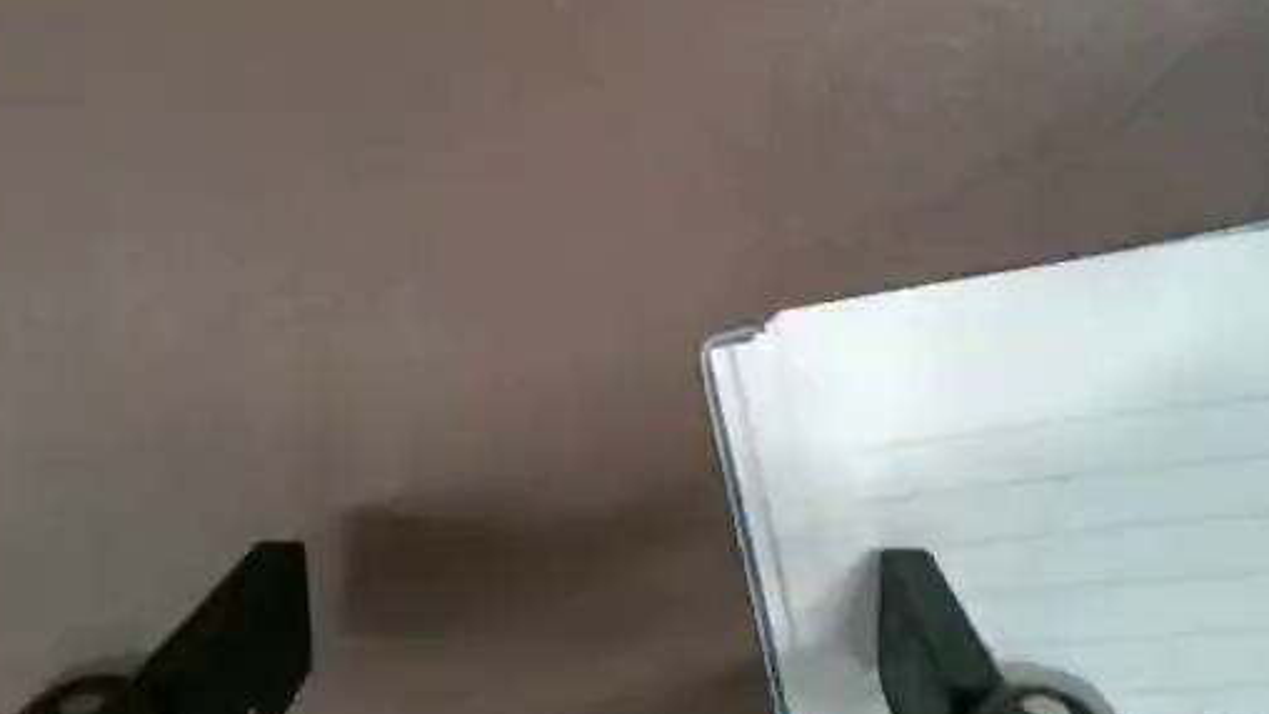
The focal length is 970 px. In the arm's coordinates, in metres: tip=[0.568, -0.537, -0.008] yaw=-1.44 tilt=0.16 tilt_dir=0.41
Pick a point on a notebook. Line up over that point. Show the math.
Notebook: pixel (1162, 458)
Where the gripper would land: (597, 560)
Error right in the image ≈ 0.083 m
Error up in the image ≈ 0.019 m
Image right, in the arm's axes = (cos(yaw), sin(yaw)) = (cos(-1.44), sin(-1.44)) = (0.130, -0.991)
Image up, in the arm's axes = (-sin(yaw), cos(yaw)) = (0.991, 0.130)
Move = error right * image right + error up * image up = 0.083 * (0.130, -0.991) + 0.019 * (0.991, 0.130) = (0.030, -0.080) m
Target = tip + move = (0.568, -0.537) + (0.030, -0.080) = (0.598, -0.617) m
Distance to move = sqrt(0.030^2 + (-0.080)^2) = 0.085 m
Lined up before moving (within 0.02 m)? 0.085 >= 0.02, so no
